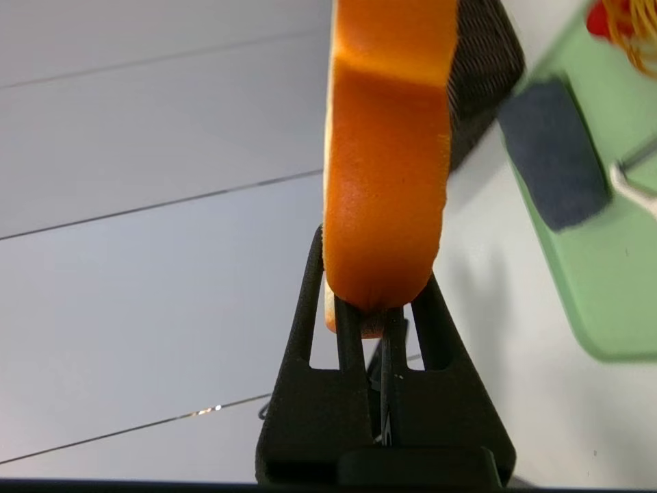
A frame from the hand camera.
To centre the dark grey cloth located at (550, 149) by extending the frame, which side should I extend, right or left?
Answer: Right.
To centre the green tray located at (626, 309) in a zoomed-in view, which direction should the image itself be dragged, right or left?
Answer: Left.
